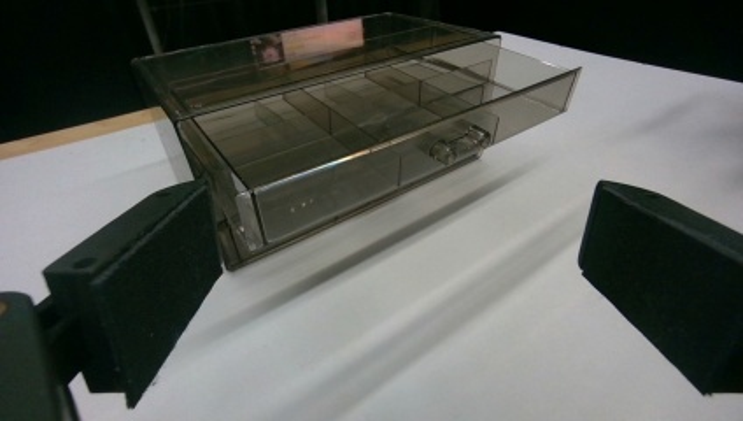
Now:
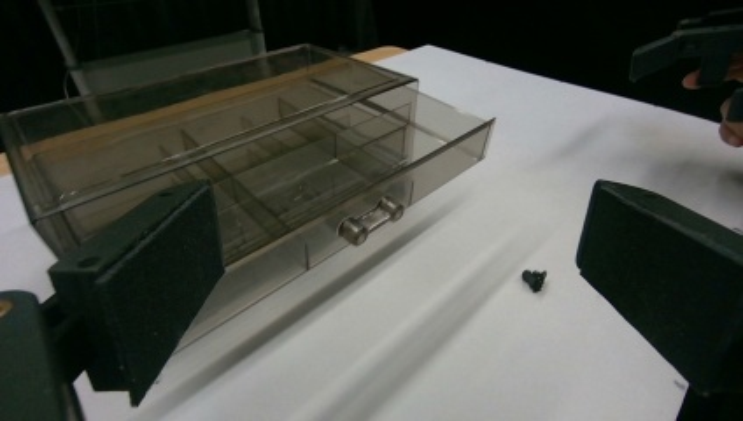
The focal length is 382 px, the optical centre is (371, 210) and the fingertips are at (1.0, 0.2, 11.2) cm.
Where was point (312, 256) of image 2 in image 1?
[405, 174]
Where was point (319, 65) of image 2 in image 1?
[399, 30]
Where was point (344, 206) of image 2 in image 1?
[436, 126]
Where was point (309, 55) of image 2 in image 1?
[390, 21]
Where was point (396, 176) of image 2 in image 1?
[485, 107]
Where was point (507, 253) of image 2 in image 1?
[584, 211]
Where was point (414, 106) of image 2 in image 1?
[495, 62]
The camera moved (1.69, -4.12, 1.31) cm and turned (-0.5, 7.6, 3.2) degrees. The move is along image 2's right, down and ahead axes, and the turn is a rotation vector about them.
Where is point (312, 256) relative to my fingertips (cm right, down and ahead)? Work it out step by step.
In image 1: (405, 174)
Lens distortion: small
With the camera's turn undone = (405, 174) rotated by (0.5, -7.6, -3.2) degrees = (352, 170)
Parallax in y = 170 − 256 = -86 px
Pixels from centre = 170 − 210 = -40 px
Depth = (focal length × move down − pixels from centre × move ahead) / parallax = (382 × (-4.12) − (-40) × 1.31) / (-86) = (-1573.84 − (-52.4)) / (-86) = -1521.44 / (-86) = 17.7 cm
Right of the camera = (x − centre x) × depth / focal length = (312 − 371) × 17.7 / 382 = -2.7 cm
Down from the camera = (y − centre y) × depth / focal length = (256 − 210) × 17.7 / 382 = 2.1 cm
From the fingertips = (right, down, depth) − fingertips = (-2.7, 2.1, 17.7) − (1.0, 0.2, 11.2) = (-3.7, 1.9, 6.5) cm
Between the fingers? no
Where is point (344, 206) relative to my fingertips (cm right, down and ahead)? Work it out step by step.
In image 1: (436, 126)
Lens distortion: small
With the camera's turn undone = (436, 126) rotated by (0.5, -7.6, -3.2) degrees = (380, 122)
Parallax in y = 122 − 206 = -84 px
Pixels from centre = 122 − 210 = -88 px
Depth = (focal length × move down − pixels from centre × move ahead) / parallax = (382 × (-4.12) − (-88) × 1.31) / (-84) = (-1573.84 − (-115.28)) / (-84) = -1458.56 / (-84) = 17.4 cm
Right of the camera = (x − centre x) × depth / focal length = (344 − 371) × 17.4 / 382 = -1.2 cm
Down from the camera = (y − centre y) × depth / focal length = (206 − 210) × 17.4 / 382 = -0.2 cm
From the fingertips = (right, down, depth) − fingertips = (-1.2, -0.2, 17.4) − (1.0, 0.2, 11.2) = (-2.2, -0.4, 6.2) cm
Between the fingers? no
